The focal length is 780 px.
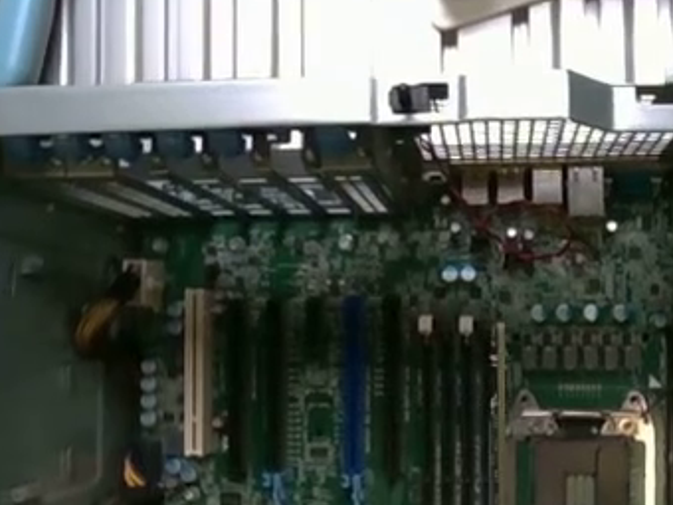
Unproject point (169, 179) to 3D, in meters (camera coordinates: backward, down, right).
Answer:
(-0.341, -0.030, -0.068)

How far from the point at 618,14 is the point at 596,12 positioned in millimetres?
12

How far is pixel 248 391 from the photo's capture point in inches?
16.38

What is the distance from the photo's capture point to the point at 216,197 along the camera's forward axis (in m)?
0.38

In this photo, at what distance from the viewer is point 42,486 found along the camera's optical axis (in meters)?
0.35

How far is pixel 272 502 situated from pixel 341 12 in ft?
0.89

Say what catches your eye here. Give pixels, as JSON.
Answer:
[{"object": "ram", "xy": [503, 438]}]

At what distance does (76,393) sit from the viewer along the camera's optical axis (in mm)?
382

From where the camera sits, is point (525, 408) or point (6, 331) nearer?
point (6, 331)

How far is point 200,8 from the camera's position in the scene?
469mm

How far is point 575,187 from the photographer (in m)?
0.37

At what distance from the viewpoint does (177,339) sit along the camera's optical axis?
0.43m

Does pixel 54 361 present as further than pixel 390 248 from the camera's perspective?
No

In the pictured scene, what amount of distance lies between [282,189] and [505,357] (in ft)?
0.46

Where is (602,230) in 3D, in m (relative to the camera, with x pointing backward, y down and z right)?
(-0.392, -0.012, 0.137)

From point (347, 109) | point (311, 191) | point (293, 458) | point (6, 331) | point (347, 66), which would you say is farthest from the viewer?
point (347, 66)

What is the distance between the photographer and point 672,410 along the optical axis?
0.37m

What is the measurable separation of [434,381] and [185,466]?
0.455ft
